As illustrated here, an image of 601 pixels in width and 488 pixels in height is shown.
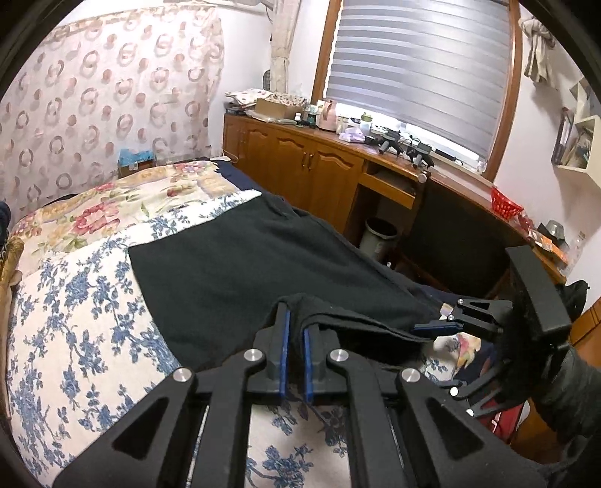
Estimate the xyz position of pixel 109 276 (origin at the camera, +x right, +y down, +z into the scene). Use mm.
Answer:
(-253, 36, 232)

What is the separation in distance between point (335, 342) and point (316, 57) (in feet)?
7.029

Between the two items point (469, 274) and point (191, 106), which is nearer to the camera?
point (469, 274)

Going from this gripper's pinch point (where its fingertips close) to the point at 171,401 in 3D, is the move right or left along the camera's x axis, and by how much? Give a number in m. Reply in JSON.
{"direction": "left", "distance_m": 0.038}

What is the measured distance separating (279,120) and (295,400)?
1.773 m

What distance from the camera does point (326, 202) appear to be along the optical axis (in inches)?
57.65

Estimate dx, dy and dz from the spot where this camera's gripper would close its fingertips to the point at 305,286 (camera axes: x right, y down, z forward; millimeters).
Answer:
(8, 6, 125)

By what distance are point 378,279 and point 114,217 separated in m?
1.036

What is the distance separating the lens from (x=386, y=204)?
1.582 metres

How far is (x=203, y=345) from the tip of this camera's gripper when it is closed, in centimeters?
11.9

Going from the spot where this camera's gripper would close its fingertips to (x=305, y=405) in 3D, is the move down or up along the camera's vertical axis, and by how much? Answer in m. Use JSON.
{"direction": "down", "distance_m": 0.104}

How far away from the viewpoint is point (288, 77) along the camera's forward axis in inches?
67.22

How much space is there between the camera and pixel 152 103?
1.337 metres

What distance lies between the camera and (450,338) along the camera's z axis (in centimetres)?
24.1

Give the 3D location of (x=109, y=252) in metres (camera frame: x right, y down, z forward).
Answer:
(-0.284, 0.005, 0.262)

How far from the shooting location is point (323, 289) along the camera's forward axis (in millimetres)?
257

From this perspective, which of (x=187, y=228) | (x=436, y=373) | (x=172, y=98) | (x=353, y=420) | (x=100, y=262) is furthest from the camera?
(x=172, y=98)

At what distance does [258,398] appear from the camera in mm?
66

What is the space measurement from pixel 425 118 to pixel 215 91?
70.14 inches

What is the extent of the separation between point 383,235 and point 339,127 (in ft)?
2.710

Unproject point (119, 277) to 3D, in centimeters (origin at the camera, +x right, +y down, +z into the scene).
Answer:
(-23.5, 3.6, 23.6)

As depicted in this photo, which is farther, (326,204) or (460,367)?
(326,204)

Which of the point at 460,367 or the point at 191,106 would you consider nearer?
the point at 460,367

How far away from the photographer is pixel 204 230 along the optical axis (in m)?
0.310

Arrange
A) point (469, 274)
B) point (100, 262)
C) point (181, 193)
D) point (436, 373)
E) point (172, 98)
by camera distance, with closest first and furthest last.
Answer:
point (436, 373) < point (100, 262) < point (469, 274) < point (181, 193) < point (172, 98)

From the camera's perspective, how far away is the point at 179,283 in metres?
0.236

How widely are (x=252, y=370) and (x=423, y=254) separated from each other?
0.830m
